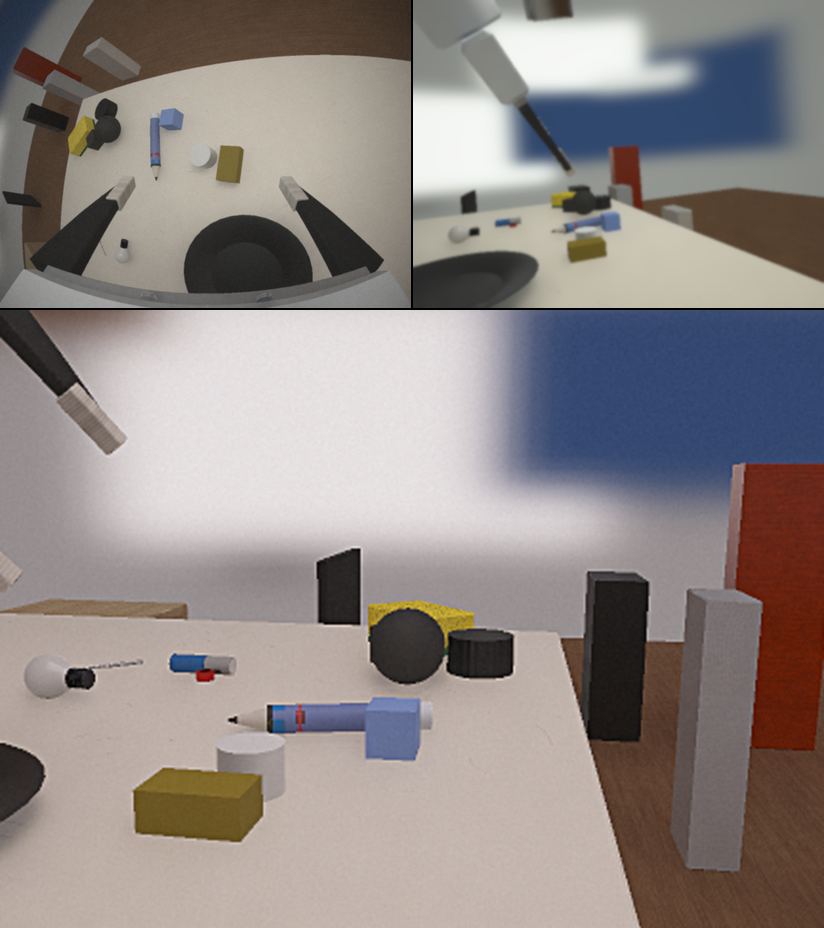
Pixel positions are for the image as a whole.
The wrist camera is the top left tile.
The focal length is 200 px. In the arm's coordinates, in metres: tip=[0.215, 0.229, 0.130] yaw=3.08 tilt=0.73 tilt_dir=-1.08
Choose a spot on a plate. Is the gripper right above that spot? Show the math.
Plate: pixel (245, 257)
Where the gripper would land if lowered vertically: (252, 191)
Error right in the picture ≈ -0.009 m
Error up in the picture ≈ -0.089 m
Picture right, in the arm's axes = (cos(yaw), sin(yaw)) = (cos(3.08), sin(3.08)) = (-0.998, 0.062)
Picture up, in the arm's axes = (-sin(yaw), cos(yaw)) = (-0.062, -0.998)
Move = error right × picture right + error up × picture up = -0.009 × (-0.998, 0.062) + (-0.089) × (-0.062, -0.998) = (0.014, 0.088) m
New position = tip + move = (0.215, 0.229) + (0.014, 0.088) = (0.229, 0.317) m
Length of the move = √(0.014² + 0.088²) = 0.089 m
Lined up (within 0.02 m)? 0.089 ≥ 0.02, so no
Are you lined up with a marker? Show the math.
Marker: pixel (155, 144)
Where the gripper would land if lowered vertically: (252, 191)
Error right in the picture ≈ -0.154 m
Error up in the picture ≈ 0.081 m
Picture right, in the arm's axes = (cos(yaw), sin(yaw)) = (cos(3.08), sin(3.08)) = (-0.998, 0.062)
Picture up, in the arm's axes = (-sin(yaw), cos(yaw)) = (-0.062, -0.998)
Move = error right × picture right + error up × picture up = -0.154 × (-0.998, 0.062) + 0.081 × (-0.062, -0.998) = (0.149, -0.090) m
New position = tip + move = (0.215, 0.229) + (0.149, -0.090) = (0.364, 0.139) m
Length of the move = √(0.149² + (-0.090)²) = 0.174 m
Lined up (within 0.02 m)? 0.174 ≥ 0.02, so no
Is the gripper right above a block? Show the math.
Block: pixel (230, 163)
Where the gripper would land if lowered vertically: (252, 191)
Error right in the picture ≈ -0.023 m
Error up in the picture ≈ 0.036 m
Picture right, in the arm's axes = (cos(yaw), sin(yaw)) = (cos(3.08), sin(3.08)) = (-0.998, 0.062)
Picture up, in the arm's axes = (-sin(yaw), cos(yaw)) = (-0.062, -0.998)
Move = error right × picture right + error up × picture up = -0.023 × (-0.998, 0.062) + 0.036 × (-0.062, -0.998) = (0.021, -0.037) m
New position = tip + move = (0.215, 0.229) + (0.021, -0.037) = (0.236, 0.192) m
Length of the move = √(0.021² + (-0.037)²) = 0.043 m
Lined up (within 0.02 m)? 0.043 ≥ 0.02, so no
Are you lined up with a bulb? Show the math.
Bulb: pixel (122, 252)
Where the gripper would land if lowered vertically: (252, 191)
Error right in the picture ≈ -0.218 m
Error up in the picture ≈ -0.110 m
Picture right, in the arm's axes = (cos(yaw), sin(yaw)) = (cos(3.08), sin(3.08)) = (-0.998, 0.062)
Picture up, in the arm's axes = (-sin(yaw), cos(yaw)) = (-0.062, -0.998)
Move = error right × picture right + error up × picture up = -0.218 × (-0.998, 0.062) + (-0.110) × (-0.062, -0.998) = (0.224, 0.096) m
New position = tip + move = (0.215, 0.229) + (0.224, 0.096) = (0.439, 0.325) m
Length of the move = √(0.224² + 0.096²) = 0.244 m
Lined up (within 0.02 m)? 0.244 ≥ 0.02, so no
